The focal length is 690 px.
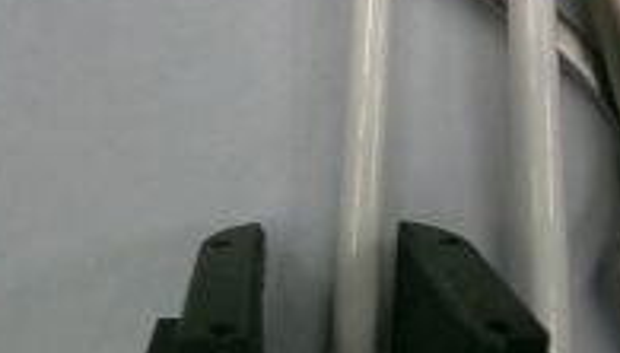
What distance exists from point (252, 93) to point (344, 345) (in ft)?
0.134

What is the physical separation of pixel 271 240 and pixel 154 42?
36 millimetres

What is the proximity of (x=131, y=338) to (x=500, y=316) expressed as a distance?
0.198 ft

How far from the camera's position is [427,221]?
11.1cm

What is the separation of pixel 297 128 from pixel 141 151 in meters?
0.025

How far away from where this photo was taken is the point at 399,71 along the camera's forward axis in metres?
0.111

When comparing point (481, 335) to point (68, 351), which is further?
point (68, 351)

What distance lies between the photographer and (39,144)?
0.106 meters

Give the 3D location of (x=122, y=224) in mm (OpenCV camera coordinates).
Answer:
(-30, 8, 107)

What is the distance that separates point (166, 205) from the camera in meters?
0.107

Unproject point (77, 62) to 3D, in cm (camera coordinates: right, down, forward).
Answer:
(-3.6, -1.8, 10.7)

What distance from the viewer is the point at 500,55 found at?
0.112 m

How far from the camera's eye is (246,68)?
0.109m

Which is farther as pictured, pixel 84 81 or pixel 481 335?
pixel 84 81

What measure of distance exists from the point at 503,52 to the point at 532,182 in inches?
0.82

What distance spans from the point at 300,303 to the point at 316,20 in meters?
0.044

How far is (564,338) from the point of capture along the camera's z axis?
0.355 feet

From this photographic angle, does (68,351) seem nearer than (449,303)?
No

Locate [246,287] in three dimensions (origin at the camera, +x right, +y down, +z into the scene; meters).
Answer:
(-0.007, 0.013, 0.078)

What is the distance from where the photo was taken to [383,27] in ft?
0.359

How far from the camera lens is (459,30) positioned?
0.111 meters
